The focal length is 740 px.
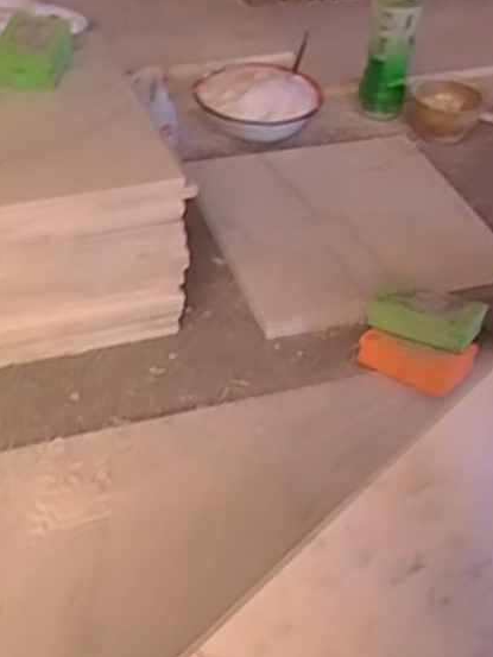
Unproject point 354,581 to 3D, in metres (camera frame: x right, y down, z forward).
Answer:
(0.061, 0.143, 0.404)

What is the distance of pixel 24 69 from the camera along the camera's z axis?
29.36 inches

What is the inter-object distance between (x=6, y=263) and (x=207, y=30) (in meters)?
0.739

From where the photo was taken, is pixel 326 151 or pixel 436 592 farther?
pixel 326 151

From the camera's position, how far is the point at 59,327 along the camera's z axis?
68.9 centimetres

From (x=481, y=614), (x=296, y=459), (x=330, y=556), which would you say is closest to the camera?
(x=330, y=556)

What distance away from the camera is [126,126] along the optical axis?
71.8 cm

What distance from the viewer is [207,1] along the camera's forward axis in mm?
1218

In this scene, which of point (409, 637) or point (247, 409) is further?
point (247, 409)

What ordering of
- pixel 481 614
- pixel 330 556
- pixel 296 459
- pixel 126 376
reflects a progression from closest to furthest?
pixel 330 556 < pixel 481 614 < pixel 296 459 < pixel 126 376

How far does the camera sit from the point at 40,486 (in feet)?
1.912

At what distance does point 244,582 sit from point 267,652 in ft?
0.582

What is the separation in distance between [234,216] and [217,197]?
2.8 cm

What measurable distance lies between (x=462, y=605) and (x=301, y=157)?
656mm

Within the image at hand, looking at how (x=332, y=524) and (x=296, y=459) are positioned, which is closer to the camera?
(x=332, y=524)

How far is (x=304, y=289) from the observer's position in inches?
30.65

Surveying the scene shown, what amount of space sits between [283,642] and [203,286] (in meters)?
0.462

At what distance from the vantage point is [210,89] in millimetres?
1034

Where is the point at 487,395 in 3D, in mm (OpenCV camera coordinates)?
(145, 41, 448)

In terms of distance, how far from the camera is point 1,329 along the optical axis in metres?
0.665

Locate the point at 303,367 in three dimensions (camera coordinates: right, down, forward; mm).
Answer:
(55, 39, 717)

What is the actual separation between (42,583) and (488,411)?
33.3 cm

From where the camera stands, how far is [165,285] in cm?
70.7
